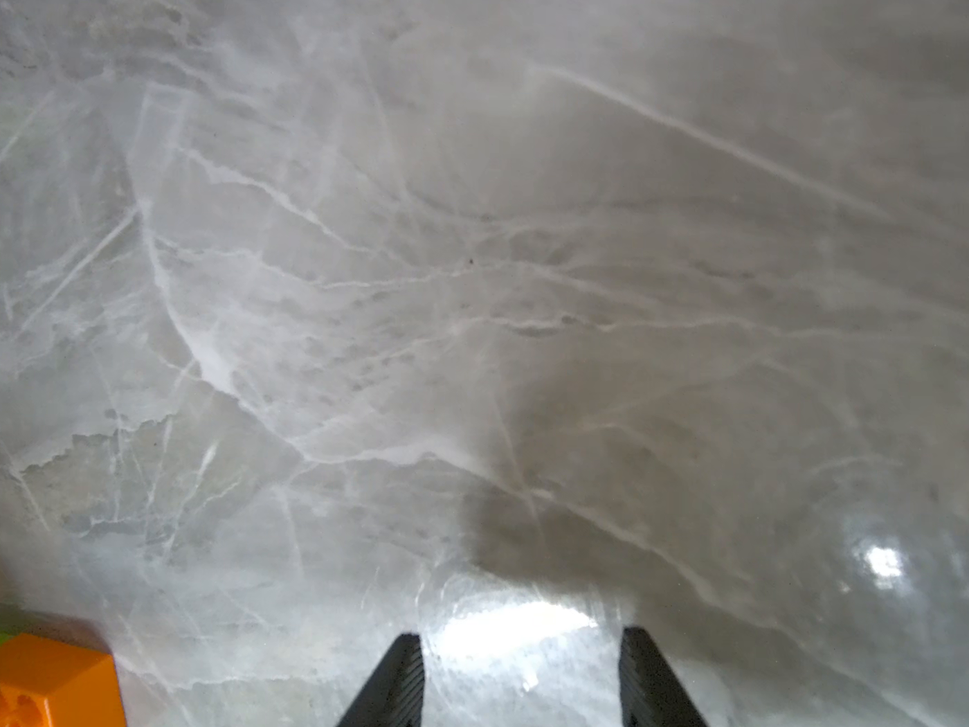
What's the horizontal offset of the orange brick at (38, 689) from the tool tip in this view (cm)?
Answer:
left by 14.7 centimetres
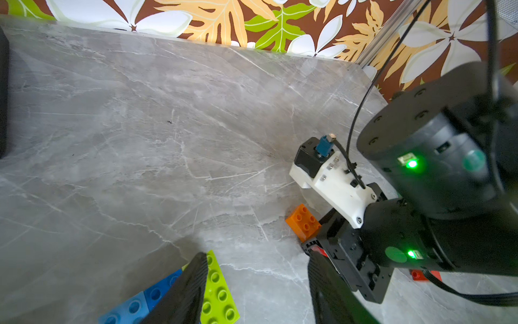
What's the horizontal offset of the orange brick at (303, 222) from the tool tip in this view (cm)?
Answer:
right by 6.5 centimetres
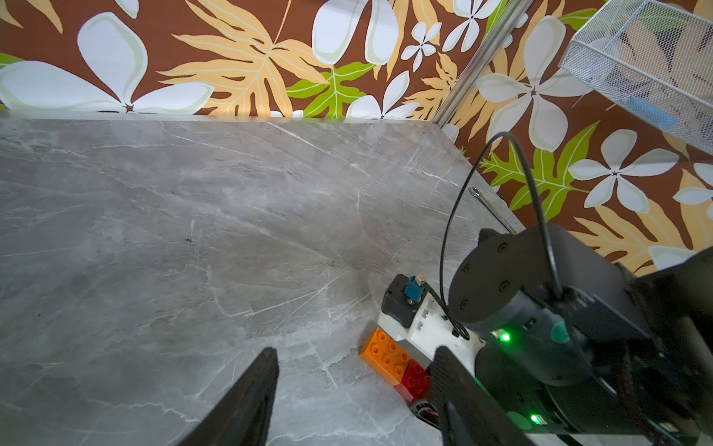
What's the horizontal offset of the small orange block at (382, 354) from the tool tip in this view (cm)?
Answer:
right by 3.1 centimetres
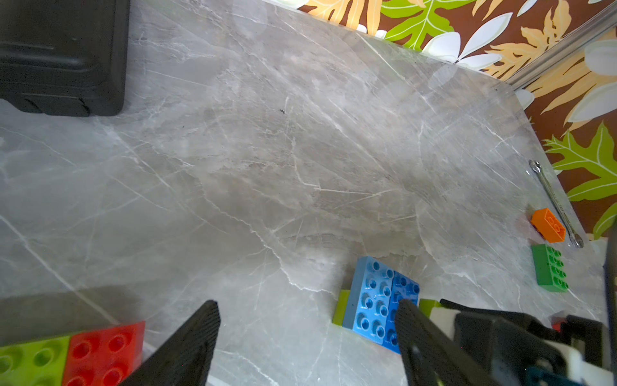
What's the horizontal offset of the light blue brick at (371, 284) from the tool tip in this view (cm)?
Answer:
right by 6.1 centimetres
